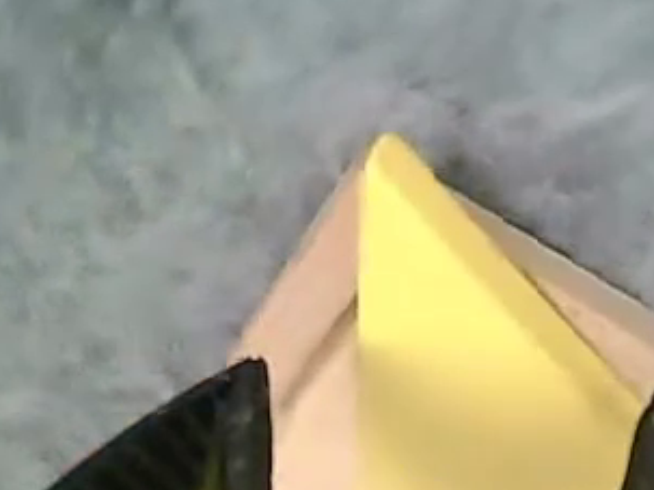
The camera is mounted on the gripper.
Measured in 3D, the distance from point (134, 173) to point (532, 301) is 62 mm.
In camera coordinates, point (234, 322) has a depth of 159 mm.
Between point (234, 322) and point (26, 309), the distance is 37 mm.
Relative to the camera, point (26, 309) sits at a depth of 168 mm.
For point (134, 173) versus point (18, 331), closer to the camera is point (134, 173).
